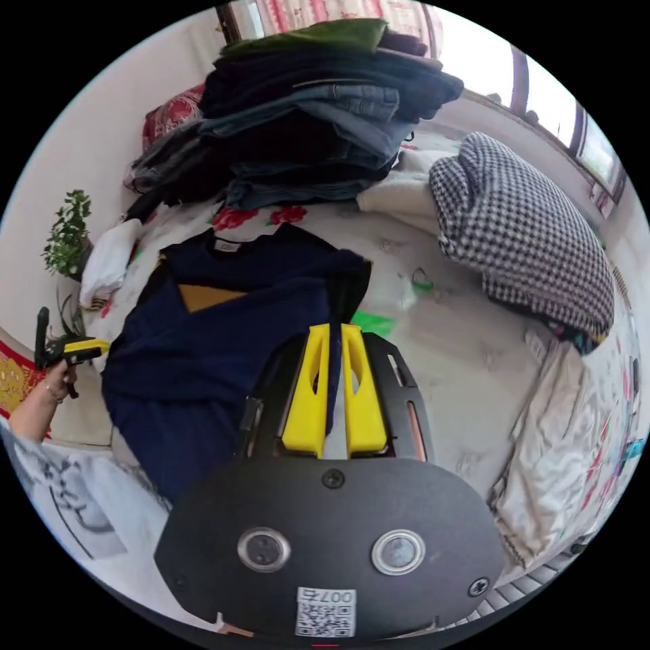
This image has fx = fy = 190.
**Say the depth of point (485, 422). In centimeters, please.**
18.2 centimetres

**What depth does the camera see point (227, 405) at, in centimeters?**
22.1 centimetres

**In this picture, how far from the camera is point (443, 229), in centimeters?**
19.9 centimetres

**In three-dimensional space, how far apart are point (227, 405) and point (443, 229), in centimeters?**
36.7 centimetres

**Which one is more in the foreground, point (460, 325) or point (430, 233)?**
Point (460, 325)

